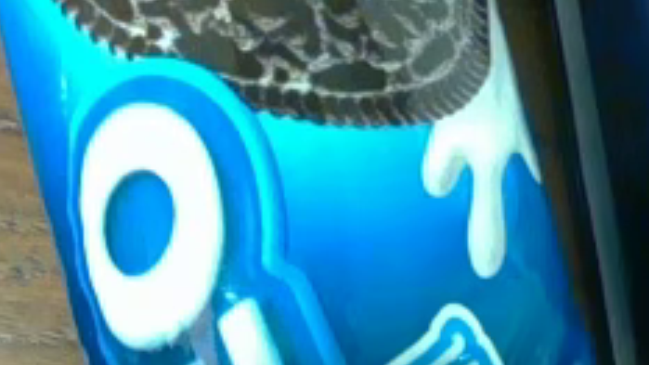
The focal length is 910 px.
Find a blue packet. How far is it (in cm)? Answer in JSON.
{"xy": [338, 346], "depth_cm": 6.5}
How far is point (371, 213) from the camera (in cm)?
6.7
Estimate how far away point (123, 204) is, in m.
0.07
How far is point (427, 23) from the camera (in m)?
0.07
